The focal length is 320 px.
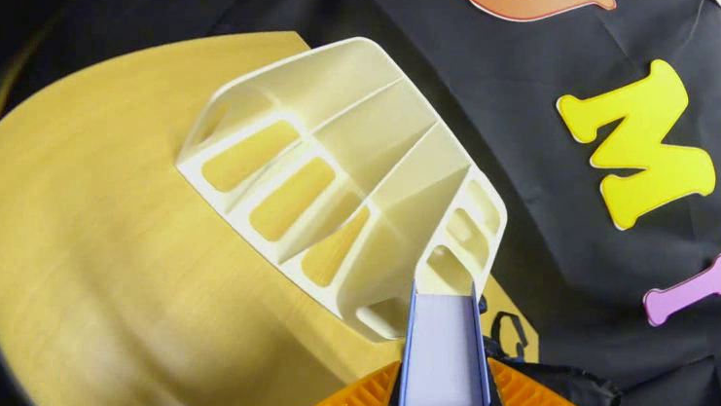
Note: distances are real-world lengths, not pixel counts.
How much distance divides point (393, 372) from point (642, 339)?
87.1 cm

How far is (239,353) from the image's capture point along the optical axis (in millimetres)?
272

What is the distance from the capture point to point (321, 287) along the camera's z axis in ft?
1.23

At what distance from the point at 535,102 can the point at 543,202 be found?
0.806 ft

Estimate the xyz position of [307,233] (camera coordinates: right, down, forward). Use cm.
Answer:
(-7.2, 4.4, 41.1)

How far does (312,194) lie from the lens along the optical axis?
1.480ft

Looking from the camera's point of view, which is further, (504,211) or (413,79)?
(413,79)

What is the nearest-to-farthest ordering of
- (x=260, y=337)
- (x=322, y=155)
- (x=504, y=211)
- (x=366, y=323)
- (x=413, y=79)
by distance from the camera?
(x=260, y=337)
(x=366, y=323)
(x=504, y=211)
(x=322, y=155)
(x=413, y=79)

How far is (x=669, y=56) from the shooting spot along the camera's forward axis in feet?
1.00

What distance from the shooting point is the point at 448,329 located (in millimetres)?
131

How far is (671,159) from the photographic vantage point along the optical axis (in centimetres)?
38.6

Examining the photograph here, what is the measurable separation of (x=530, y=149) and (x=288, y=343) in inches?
22.43

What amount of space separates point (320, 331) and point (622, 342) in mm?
792

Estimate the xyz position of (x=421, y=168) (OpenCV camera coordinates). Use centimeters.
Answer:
(8.8, -5.7, 44.3)

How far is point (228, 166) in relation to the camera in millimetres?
370

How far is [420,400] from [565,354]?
824 mm

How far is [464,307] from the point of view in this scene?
0.468 ft

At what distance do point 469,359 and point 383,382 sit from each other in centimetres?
4.0

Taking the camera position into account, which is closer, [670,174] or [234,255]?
[234,255]

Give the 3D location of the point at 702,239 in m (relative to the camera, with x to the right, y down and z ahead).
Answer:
(0.790, 0.065, 0.379)

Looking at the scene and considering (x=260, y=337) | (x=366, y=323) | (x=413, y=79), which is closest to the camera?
(x=260, y=337)

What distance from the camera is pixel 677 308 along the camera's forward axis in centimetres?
42.2
